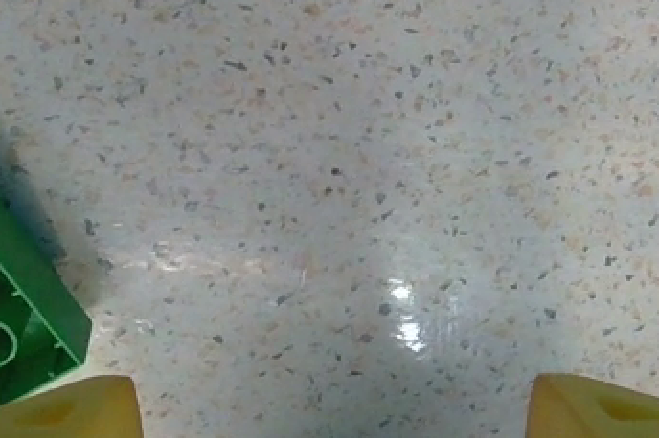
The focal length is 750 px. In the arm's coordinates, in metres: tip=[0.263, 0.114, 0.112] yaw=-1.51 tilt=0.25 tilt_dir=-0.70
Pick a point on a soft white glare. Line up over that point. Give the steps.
Soft white glare: pixel (409, 310)
Going straight down, the gripper lands at: (260, 164)
Error right in the image: about 0.040 m
Error up in the image: about -0.047 m
Image right, in the arm's axes = (cos(yaw), sin(yaw)) = (cos(-1.51), sin(-1.51)) = (0.061, -0.998)
Image up, in the arm's axes = (-sin(yaw), cos(yaw)) = (0.998, 0.061)
Move = error right * image right + error up * image up = 0.040 * (0.061, -0.998) + (-0.047) * (0.998, 0.061) = (-0.044, -0.043) m
Goal = tip + move = (0.263, 0.114) + (-0.044, -0.043) = (0.219, 0.071) m
Distance to move = sqrt((-0.044)^2 + (-0.043)^2) = 0.062 m
Already lined up (within 0.02 m)? 0.062 >= 0.02, so no
